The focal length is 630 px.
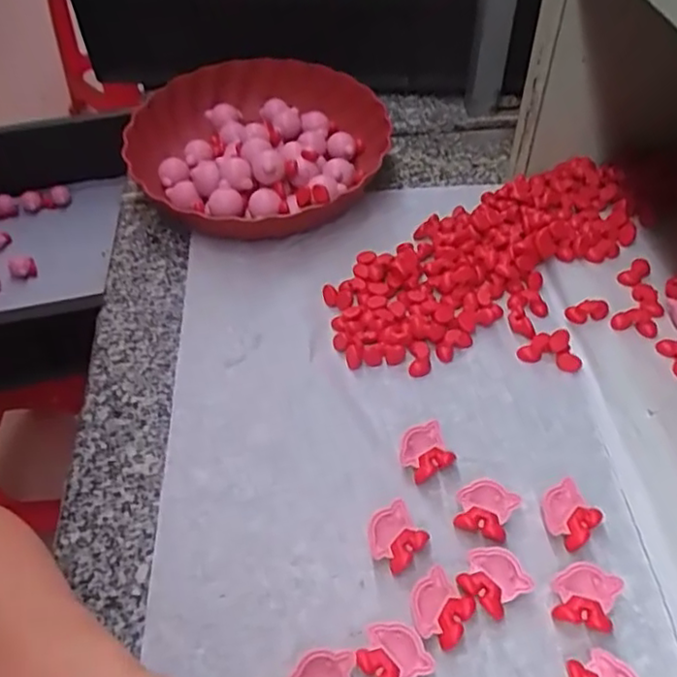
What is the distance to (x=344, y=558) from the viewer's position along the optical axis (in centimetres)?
38.0

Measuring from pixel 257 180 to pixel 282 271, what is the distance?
0.263 ft

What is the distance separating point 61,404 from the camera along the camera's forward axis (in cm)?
83.7

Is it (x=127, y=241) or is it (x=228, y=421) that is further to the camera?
(x=127, y=241)

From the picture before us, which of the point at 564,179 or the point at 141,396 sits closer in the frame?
the point at 141,396

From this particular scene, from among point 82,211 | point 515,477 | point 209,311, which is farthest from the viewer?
point 82,211

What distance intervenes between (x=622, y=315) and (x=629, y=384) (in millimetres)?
56

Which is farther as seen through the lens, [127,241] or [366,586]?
[127,241]

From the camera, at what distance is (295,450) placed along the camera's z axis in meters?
0.426

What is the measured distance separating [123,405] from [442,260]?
27.4 cm

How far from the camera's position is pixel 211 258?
55.6cm

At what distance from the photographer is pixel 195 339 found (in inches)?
19.52

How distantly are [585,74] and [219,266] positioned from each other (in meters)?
0.350

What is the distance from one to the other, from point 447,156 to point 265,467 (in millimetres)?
392

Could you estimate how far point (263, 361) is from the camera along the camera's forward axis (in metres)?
0.480

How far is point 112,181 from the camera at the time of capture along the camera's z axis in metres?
1.018

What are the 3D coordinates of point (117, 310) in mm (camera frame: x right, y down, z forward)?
(-182, -23, 520)

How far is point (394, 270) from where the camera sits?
1.682ft

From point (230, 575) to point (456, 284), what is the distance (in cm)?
27.9

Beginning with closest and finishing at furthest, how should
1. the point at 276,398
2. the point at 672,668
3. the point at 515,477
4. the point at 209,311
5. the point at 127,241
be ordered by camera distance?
1. the point at 672,668
2. the point at 515,477
3. the point at 276,398
4. the point at 209,311
5. the point at 127,241

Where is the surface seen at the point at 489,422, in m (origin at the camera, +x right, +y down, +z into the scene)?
(0.106, 0.059, 0.443)

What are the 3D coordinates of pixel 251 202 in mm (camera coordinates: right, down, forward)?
(-74, -116, 535)

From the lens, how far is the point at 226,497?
40.7cm
